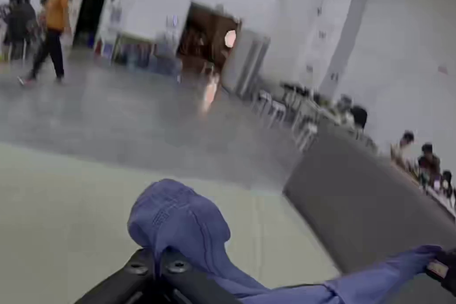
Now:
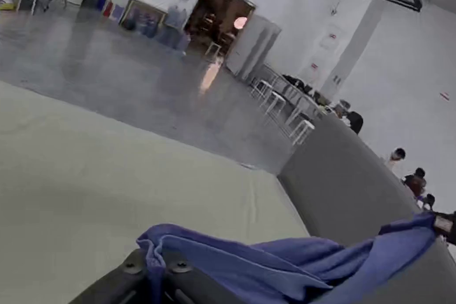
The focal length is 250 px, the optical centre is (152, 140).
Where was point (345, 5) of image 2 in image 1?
[329, 1]
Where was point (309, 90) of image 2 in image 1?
[308, 93]
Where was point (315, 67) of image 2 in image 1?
[310, 69]
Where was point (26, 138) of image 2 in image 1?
[19, 196]
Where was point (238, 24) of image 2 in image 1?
[228, 41]
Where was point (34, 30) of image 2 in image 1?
[27, 78]
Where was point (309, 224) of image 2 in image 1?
[320, 234]
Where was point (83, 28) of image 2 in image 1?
[76, 69]
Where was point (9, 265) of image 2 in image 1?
out of view
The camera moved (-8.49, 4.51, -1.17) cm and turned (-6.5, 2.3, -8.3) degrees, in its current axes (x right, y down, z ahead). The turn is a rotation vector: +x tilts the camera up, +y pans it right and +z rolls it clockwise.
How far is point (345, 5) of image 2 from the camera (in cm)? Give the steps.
In image 1: (329, 1)
Lens distortion: too large to triangulate
Depth by eye ≈ 545.6 cm
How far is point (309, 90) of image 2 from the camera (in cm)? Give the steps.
In image 1: (308, 93)
Lens distortion: too large to triangulate
Depth by eye ≈ 491.7 cm
